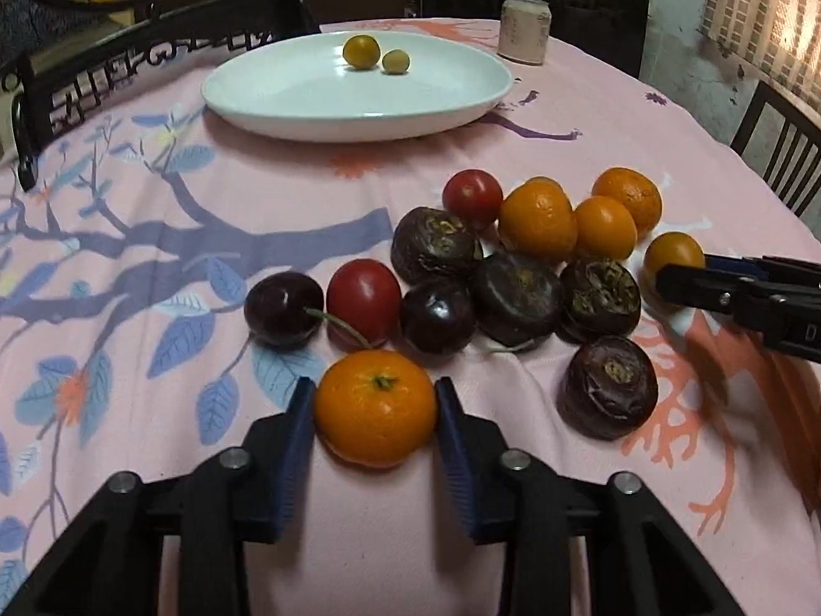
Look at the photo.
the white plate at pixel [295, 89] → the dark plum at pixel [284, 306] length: 10.1 inches
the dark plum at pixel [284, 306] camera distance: 5.1 inches
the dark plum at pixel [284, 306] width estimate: 1.1 inches
